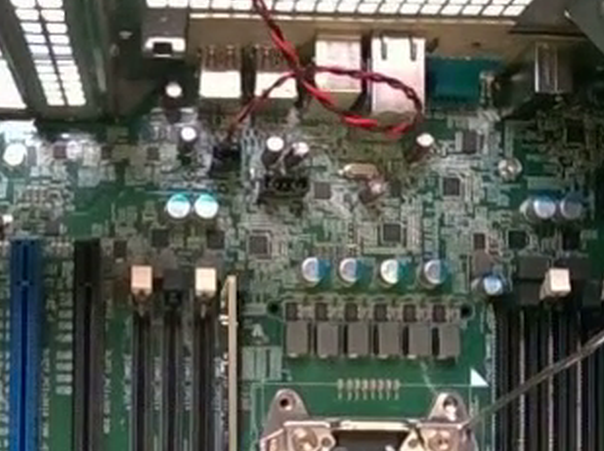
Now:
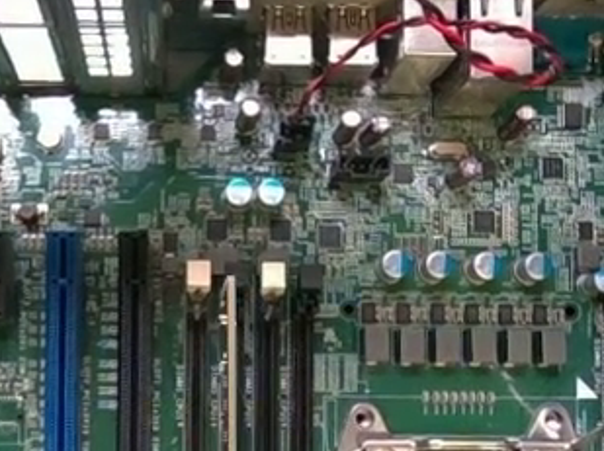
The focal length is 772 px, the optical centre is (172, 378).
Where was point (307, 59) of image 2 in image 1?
[236, 92]
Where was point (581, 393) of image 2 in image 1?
[474, 381]
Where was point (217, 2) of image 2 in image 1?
[157, 45]
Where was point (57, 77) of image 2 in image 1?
[20, 104]
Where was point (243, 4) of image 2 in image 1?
[179, 46]
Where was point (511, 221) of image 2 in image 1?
[414, 232]
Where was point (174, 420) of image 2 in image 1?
[123, 404]
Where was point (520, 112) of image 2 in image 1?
[420, 139]
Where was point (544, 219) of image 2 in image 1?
[443, 231]
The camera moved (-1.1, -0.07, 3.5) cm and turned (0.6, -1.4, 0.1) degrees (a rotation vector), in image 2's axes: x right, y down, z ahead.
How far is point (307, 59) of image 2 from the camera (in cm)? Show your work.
In image 1: (236, 92)
Lens distortion: small
With the camera's turn undone = (236, 92) rotated by (-0.6, 1.4, -0.1) degrees = (254, 100)
Parallax in x = 254 - 307 = -53 px
Pixels from centre = 254 - 172 = 82 px
Depth = (focal length * move right - pixels from centre * move ahead) / parallax = (772 * (-1.1) - 82 * 3.5) / (-53) = (-849.2 - 287) / (-53) = -1136.2 / (-53) = 21.4 cm
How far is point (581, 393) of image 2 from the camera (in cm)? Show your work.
In image 1: (474, 381)
Lens distortion: small
With the camera's turn undone = (474, 381) rotated by (-0.6, 1.4, -0.1) degrees = (496, 389)
Parallax in x = 496 - 581 = -85 px
Pixels from centre = 496 - 172 = 324 px
Depth = (focal length * move right - pixels from centre * move ahead) / parallax = (772 * (-1.1) - 324 * 3.5) / (-85) = (-849.2 - 1134) / (-85) = -1983.2 / (-85) = 23.3 cm
